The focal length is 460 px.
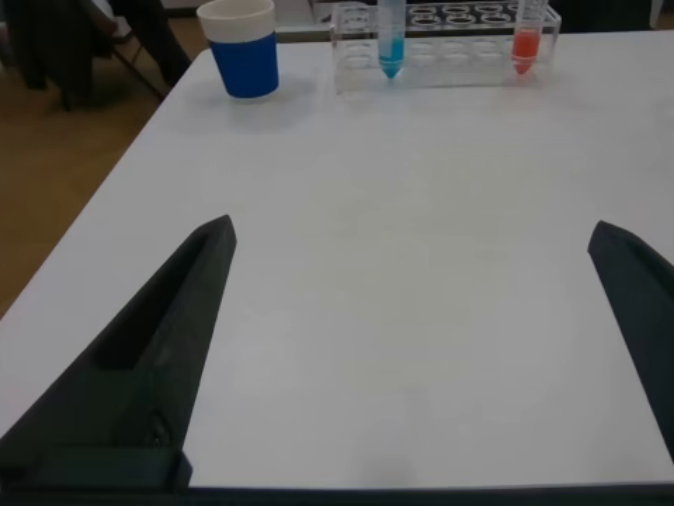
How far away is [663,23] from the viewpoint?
8.388ft

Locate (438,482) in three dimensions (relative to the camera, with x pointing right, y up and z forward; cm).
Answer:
(4.8, -10.7, 20.8)

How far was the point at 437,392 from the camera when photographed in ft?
0.791

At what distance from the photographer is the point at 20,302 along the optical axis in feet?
1.039

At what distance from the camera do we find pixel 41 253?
4.910 feet

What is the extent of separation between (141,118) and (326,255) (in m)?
2.093

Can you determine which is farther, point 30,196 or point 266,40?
point 30,196

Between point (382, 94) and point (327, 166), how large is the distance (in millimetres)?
147

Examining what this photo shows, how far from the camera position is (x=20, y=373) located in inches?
10.89

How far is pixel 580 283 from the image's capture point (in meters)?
0.284

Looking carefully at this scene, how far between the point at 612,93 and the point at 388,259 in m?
0.351

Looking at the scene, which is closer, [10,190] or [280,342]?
[280,342]

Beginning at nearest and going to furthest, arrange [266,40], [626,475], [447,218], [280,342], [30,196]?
[626,475] < [280,342] < [447,218] < [266,40] < [30,196]

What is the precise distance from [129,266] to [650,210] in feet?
1.280

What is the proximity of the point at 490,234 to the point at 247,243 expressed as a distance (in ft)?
0.586

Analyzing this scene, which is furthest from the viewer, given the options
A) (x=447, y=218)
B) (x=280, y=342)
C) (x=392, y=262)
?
(x=447, y=218)

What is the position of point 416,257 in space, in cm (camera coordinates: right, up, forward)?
(5.6, -0.3, 31.5)

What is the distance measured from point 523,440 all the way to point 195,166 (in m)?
0.344

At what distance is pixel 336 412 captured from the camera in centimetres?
23.9

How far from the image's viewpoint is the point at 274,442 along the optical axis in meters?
0.231

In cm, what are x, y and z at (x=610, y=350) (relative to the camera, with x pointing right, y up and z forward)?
(15.7, -5.6, 24.7)

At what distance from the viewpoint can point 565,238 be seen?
315mm

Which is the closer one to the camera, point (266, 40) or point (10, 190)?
point (266, 40)
